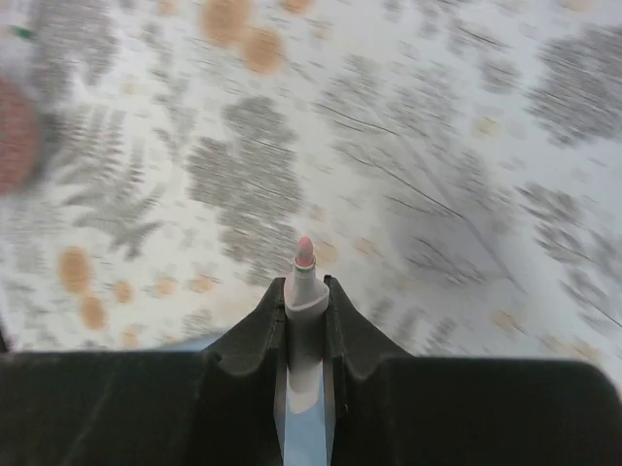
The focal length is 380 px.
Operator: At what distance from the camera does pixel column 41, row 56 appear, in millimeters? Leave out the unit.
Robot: 326
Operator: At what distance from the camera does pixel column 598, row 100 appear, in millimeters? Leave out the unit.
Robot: 190
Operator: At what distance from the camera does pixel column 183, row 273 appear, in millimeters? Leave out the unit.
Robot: 283
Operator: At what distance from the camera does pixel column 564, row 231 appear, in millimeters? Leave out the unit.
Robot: 197
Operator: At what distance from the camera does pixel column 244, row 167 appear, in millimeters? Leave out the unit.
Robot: 261
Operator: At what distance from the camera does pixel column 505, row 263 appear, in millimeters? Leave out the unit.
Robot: 208
